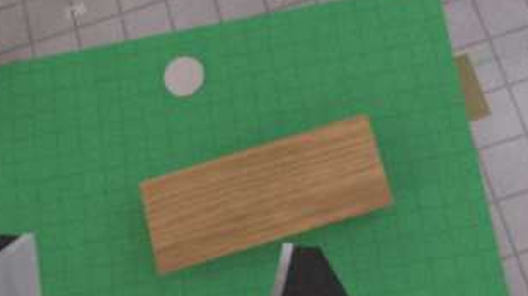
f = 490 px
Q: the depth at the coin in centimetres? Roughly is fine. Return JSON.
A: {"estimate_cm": 28}
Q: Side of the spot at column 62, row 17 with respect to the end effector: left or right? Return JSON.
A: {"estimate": "left"}
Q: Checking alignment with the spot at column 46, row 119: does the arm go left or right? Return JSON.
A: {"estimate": "left"}
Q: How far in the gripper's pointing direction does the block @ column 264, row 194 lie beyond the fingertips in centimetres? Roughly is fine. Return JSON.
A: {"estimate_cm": 11}
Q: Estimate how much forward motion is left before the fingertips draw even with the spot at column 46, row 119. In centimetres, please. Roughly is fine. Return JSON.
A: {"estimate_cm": 17}
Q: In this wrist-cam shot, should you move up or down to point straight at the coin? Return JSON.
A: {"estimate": "up"}
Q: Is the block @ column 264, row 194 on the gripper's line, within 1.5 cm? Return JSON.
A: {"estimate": false}
